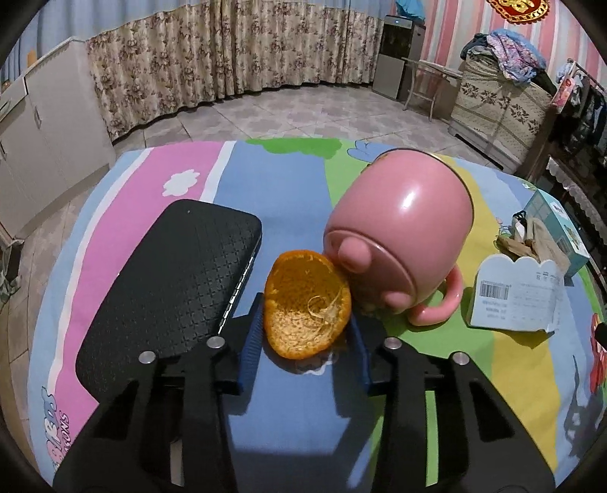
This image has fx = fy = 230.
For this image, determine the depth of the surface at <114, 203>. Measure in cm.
16.0 cm
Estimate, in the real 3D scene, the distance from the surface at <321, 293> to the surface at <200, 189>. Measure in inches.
5.6 in
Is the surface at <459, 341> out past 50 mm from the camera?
yes
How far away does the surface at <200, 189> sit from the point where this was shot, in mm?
185 mm
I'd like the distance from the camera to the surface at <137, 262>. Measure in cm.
12.1 cm
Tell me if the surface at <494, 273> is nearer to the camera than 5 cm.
no
